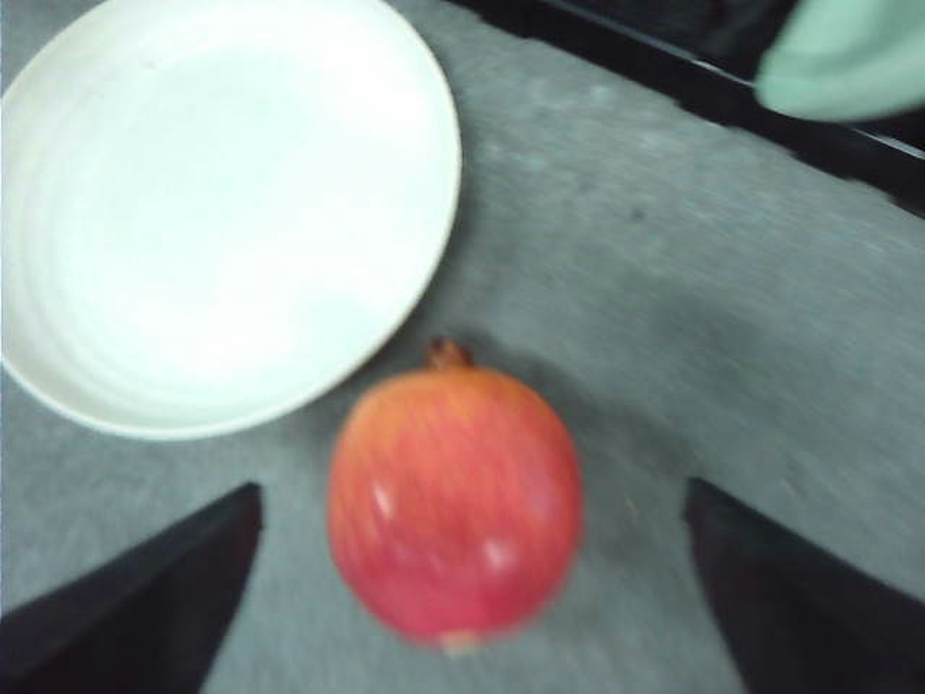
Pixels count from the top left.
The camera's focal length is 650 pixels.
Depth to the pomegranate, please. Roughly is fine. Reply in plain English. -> The picture puts the pomegranate at a depth of 163 mm.
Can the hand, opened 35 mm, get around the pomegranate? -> no
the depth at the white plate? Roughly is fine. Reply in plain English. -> Measured from the camera, the white plate is 274 mm away.
